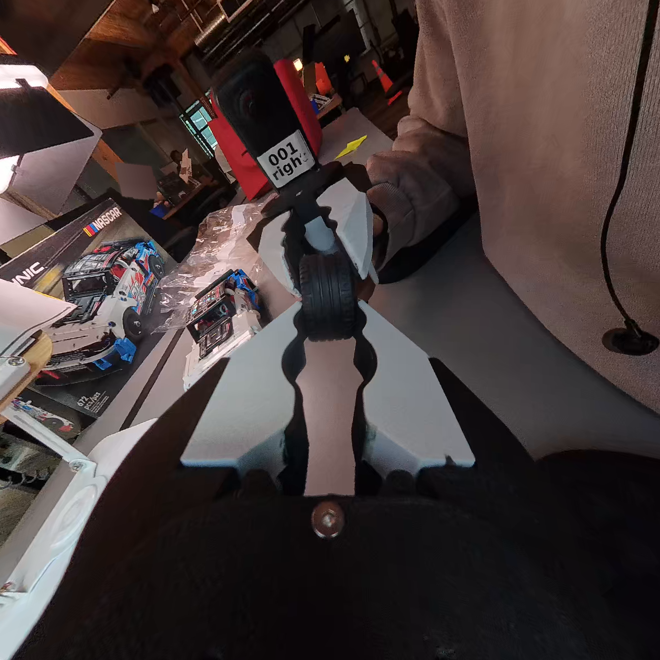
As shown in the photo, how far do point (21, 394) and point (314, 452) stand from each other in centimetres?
53.7

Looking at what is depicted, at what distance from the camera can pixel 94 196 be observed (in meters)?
3.694

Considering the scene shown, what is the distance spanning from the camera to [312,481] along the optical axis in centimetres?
21.3

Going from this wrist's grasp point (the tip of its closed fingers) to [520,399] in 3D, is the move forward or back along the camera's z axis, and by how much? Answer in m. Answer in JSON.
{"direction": "forward", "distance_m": 0.024}

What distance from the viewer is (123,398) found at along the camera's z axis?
1.706 ft

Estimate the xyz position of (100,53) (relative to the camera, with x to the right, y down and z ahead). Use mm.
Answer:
(-3640, -4393, 4399)

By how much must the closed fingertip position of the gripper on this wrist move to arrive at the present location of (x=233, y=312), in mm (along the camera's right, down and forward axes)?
(-135, -10, 236)

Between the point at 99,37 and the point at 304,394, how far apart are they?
663.4 centimetres

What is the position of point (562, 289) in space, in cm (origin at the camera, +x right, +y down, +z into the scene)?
(14.8, -2.5, 17.6)

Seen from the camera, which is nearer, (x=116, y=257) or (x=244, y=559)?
(x=244, y=559)

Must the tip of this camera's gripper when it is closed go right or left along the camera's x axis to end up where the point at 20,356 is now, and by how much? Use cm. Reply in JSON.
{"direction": "left", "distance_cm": 36.4}

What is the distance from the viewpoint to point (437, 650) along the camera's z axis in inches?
1.47

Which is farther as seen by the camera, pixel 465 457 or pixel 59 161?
pixel 59 161

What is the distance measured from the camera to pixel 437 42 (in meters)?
0.220

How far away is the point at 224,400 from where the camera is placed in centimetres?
7.9

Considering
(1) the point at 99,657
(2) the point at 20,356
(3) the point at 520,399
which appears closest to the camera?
(1) the point at 99,657

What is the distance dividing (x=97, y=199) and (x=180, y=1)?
6.916 meters

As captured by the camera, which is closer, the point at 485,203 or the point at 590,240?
the point at 590,240

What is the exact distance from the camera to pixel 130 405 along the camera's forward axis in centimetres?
48.5

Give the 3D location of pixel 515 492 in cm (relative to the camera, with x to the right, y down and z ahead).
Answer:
(3.9, 3.4, 5.8)

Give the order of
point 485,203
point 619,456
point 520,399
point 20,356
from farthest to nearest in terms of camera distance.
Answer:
point 20,356
point 485,203
point 520,399
point 619,456

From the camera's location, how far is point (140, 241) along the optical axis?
626mm

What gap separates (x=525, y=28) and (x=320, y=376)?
26.7 centimetres

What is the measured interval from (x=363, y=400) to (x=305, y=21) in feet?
23.775

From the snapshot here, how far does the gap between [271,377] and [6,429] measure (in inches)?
82.35

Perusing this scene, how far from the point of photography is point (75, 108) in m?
4.195

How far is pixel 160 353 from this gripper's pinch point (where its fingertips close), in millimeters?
556
